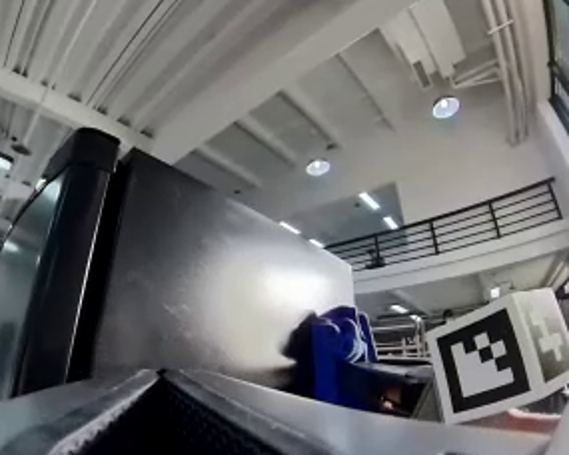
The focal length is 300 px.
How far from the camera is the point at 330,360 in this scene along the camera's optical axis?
29.8 centimetres

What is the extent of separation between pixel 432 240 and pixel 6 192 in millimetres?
7480

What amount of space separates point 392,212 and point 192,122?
5.779m

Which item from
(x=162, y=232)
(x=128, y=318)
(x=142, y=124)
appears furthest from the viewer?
(x=142, y=124)

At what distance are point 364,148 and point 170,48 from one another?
5.225m

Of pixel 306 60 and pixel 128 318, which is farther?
pixel 306 60

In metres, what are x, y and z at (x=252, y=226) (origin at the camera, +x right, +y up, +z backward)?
(-0.028, 0.001, -0.280)

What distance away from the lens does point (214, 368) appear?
198 millimetres

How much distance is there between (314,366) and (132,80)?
2306 millimetres

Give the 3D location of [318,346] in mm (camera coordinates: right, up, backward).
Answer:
(38, -116, -304)

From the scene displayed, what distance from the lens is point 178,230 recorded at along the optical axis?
7.99 inches

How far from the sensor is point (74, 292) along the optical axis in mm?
131

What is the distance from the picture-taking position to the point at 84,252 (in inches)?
5.55

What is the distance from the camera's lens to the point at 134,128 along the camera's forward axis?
2353 millimetres

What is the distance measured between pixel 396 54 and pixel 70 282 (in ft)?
17.381

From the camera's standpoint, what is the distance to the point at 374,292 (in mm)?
6858

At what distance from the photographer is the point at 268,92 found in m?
1.896

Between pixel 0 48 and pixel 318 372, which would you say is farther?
pixel 0 48

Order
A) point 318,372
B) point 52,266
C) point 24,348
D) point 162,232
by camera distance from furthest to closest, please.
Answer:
point 318,372 → point 162,232 → point 52,266 → point 24,348

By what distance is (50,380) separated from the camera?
0.355 feet

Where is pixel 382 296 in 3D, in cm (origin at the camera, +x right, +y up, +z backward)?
(218.8, -148.0, -699.4)

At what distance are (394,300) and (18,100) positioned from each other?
24.732ft
